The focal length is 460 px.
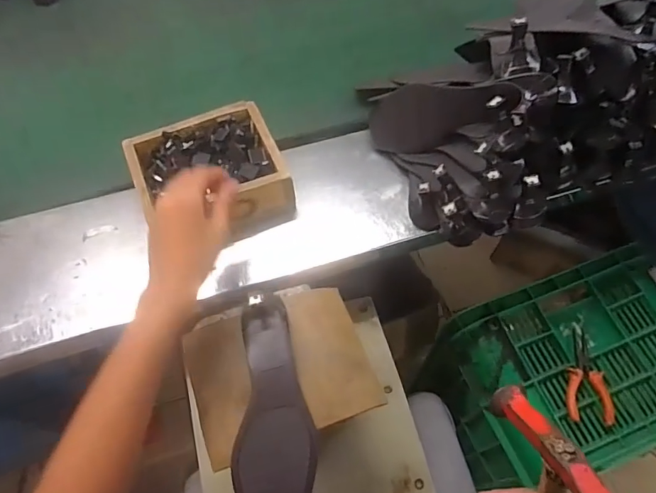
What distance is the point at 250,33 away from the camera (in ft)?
2.81

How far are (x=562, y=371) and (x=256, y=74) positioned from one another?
2.313 ft

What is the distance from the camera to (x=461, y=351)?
773mm

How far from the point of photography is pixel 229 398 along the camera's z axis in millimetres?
468

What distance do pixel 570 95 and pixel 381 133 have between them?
237 millimetres

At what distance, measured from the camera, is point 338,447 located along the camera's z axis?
581 millimetres

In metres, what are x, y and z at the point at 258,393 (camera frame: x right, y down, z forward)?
(-0.070, 0.154, 0.471)

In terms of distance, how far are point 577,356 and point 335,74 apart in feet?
2.00

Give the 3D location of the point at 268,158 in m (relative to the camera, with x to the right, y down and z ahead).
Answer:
(-0.073, -0.110, 0.609)

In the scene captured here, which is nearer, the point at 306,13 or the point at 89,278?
the point at 89,278

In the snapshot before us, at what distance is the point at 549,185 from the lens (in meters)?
0.58

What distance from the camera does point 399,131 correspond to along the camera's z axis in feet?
2.08

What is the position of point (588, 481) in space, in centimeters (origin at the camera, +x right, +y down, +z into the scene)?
(19.3, 17.4, 32.0)

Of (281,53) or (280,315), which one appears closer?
(280,315)

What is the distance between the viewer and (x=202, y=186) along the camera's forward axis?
0.46 m

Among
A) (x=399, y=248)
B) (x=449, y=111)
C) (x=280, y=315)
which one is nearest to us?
(x=280, y=315)

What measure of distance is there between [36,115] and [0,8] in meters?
0.25

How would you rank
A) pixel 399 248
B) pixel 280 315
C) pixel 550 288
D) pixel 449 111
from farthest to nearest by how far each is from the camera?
pixel 550 288
pixel 399 248
pixel 449 111
pixel 280 315

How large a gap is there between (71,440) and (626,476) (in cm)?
132.6

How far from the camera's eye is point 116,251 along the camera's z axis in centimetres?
61.1

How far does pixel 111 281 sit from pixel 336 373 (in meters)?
0.31

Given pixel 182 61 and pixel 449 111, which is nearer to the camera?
pixel 449 111

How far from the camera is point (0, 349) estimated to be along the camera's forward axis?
1.811 ft
